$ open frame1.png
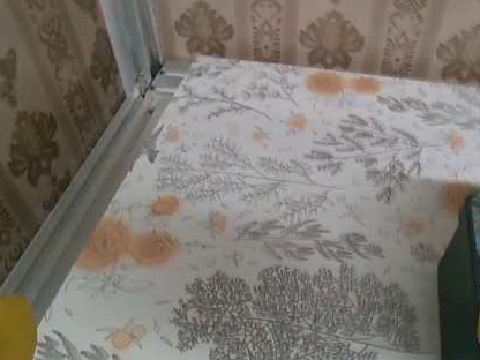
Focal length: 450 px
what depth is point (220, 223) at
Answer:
0.349 m
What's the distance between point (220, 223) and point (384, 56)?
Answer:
0.262 m
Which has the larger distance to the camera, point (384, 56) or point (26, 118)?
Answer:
point (384, 56)
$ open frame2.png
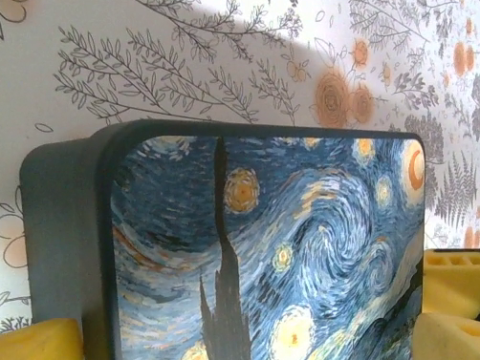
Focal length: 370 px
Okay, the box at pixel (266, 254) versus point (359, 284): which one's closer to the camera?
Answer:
the box at pixel (266, 254)
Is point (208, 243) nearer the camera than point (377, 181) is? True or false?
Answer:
true
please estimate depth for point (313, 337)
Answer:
0.128 m
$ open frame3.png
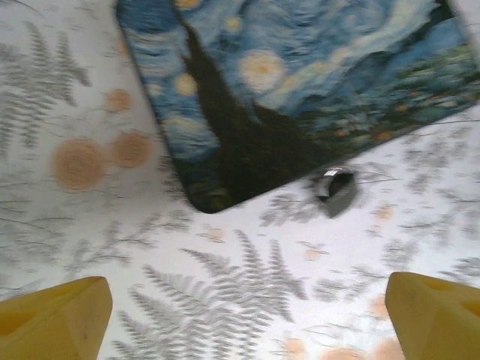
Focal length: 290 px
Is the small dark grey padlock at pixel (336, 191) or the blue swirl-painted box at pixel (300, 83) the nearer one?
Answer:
the blue swirl-painted box
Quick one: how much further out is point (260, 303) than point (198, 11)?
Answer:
0.062 m
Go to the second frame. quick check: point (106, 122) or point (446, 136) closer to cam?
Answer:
point (106, 122)
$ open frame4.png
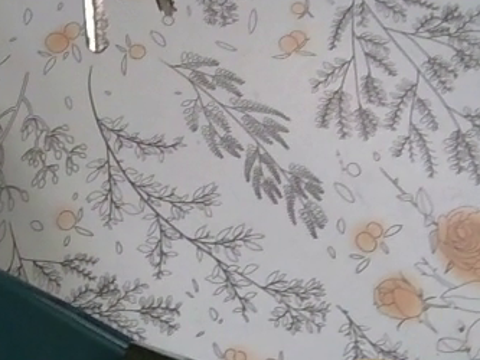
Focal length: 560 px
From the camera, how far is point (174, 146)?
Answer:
0.257 m
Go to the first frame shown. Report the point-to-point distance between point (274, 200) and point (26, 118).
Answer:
0.219 m
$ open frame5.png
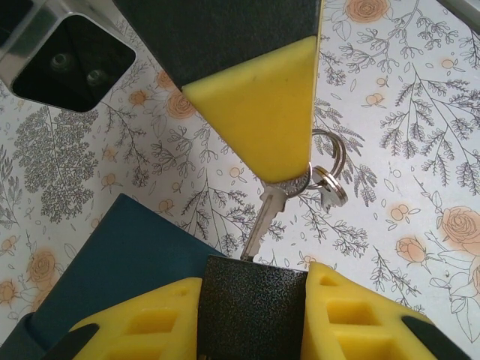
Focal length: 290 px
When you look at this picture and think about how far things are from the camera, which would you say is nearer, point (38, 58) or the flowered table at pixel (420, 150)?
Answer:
point (38, 58)
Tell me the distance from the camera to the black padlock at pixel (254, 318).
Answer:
0.082 m
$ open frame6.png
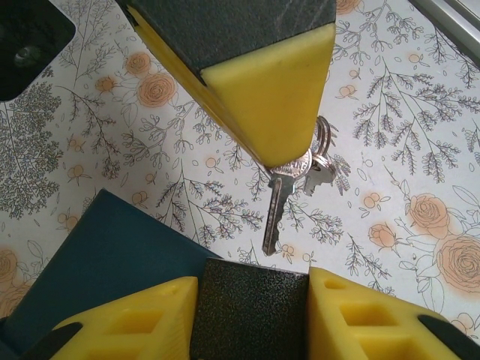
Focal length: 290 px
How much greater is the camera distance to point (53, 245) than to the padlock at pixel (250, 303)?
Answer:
0.161 m
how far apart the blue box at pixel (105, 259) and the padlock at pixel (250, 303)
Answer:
0.056 m
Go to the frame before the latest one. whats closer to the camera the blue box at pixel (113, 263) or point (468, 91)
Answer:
the blue box at pixel (113, 263)
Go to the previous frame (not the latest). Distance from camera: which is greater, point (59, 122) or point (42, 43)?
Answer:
point (59, 122)
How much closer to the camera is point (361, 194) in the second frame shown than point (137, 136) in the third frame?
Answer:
0.075 m
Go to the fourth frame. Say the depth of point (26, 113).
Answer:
0.266 m
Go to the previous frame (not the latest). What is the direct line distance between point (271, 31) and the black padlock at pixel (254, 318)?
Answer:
0.075 m
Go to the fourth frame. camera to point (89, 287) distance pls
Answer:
0.237 m
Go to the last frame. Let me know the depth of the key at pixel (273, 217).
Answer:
0.096 m
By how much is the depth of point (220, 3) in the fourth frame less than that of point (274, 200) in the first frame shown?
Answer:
0.080 m
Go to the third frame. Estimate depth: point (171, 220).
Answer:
0.218 m
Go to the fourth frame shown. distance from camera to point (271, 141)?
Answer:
0.255 m
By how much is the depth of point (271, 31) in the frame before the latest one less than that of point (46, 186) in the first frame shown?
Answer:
0.351 m
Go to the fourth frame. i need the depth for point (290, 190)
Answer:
0.247 m
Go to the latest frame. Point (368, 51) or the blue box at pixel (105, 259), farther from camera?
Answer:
point (368, 51)
